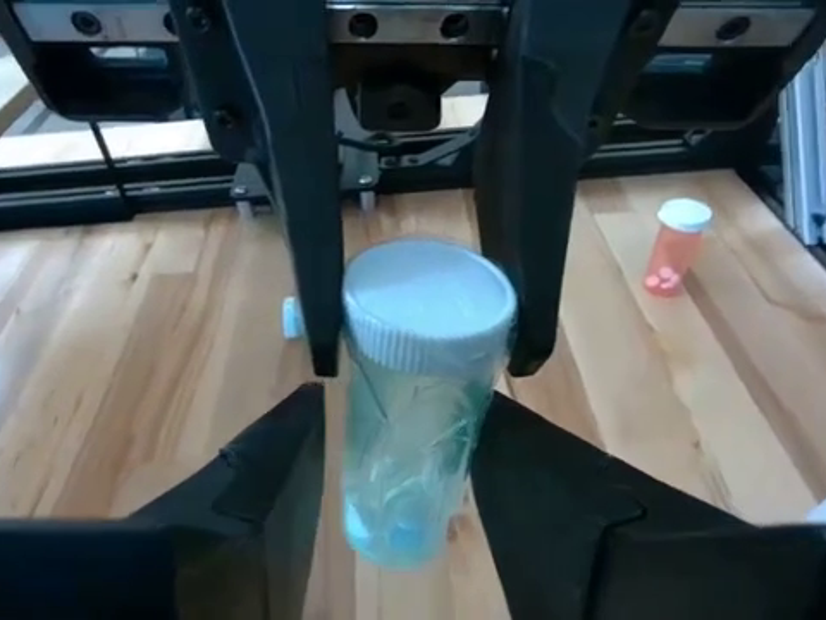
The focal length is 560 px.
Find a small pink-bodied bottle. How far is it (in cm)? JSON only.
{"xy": [684, 214], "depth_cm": 33.5}
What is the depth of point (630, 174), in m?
0.474
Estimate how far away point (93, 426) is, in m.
0.341
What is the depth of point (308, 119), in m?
0.092
